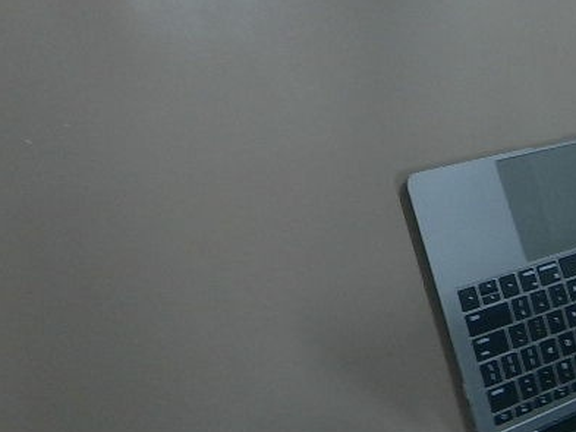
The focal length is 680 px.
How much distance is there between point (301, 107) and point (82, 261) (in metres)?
0.186

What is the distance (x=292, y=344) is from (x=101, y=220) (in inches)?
5.76

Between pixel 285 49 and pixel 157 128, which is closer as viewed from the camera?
pixel 157 128

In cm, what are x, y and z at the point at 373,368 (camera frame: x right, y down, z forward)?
(5.9, 10.5, 47.2)

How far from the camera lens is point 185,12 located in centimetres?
47.8

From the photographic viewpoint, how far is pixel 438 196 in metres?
0.512

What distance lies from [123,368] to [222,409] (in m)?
0.066

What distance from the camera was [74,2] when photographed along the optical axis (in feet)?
1.484

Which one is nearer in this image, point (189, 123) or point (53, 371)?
point (53, 371)

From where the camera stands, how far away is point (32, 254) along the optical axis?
1.350 ft

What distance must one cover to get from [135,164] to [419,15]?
268 mm

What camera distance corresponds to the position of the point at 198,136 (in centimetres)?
46.3

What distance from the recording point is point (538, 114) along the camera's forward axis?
0.575 metres

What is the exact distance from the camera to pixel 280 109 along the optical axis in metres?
0.488

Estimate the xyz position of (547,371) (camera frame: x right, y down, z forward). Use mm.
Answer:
(196, 118, 511)

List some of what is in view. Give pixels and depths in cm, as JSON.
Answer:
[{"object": "laptop", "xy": [573, 287], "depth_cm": 53.6}]

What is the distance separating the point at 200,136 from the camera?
1.519ft

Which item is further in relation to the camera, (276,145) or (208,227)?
(276,145)
